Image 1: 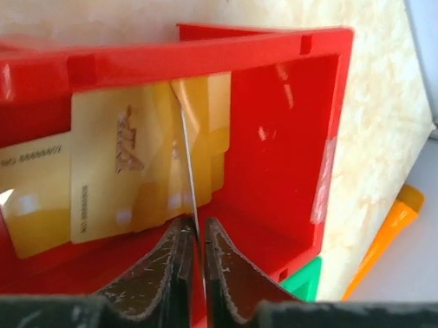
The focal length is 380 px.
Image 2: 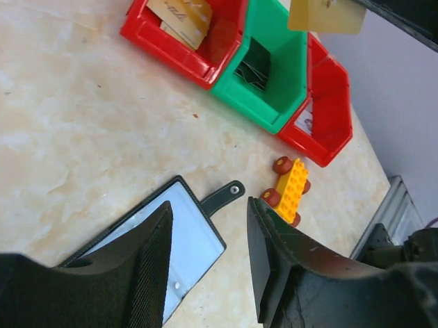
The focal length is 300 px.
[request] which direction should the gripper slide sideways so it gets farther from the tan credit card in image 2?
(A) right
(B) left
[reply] B
